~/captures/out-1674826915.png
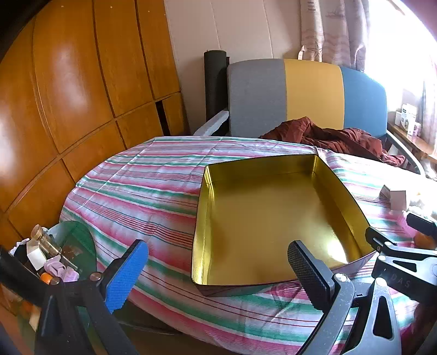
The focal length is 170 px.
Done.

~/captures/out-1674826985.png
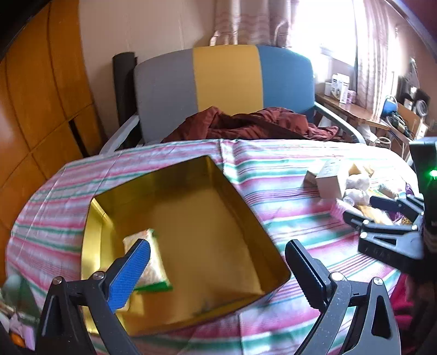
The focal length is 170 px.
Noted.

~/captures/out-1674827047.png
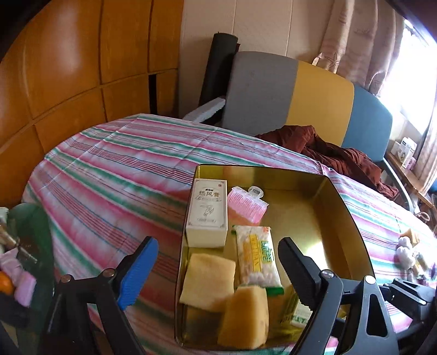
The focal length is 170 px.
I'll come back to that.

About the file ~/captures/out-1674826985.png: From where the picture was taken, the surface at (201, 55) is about 719 mm away.
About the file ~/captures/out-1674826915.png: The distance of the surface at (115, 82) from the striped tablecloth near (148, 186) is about 737 mm.
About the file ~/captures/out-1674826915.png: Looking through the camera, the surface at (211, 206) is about 347 mm away.
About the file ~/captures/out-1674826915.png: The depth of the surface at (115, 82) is 663 mm.
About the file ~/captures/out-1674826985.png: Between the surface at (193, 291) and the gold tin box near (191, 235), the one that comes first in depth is the surface at (193, 291).
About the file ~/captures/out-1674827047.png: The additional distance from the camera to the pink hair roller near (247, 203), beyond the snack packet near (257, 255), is 59 mm.
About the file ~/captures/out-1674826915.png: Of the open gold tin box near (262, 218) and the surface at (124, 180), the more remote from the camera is the surface at (124, 180).
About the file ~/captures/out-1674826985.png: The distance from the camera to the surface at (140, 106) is 854 mm.
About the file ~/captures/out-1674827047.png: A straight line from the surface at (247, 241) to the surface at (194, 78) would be 1342 mm long.
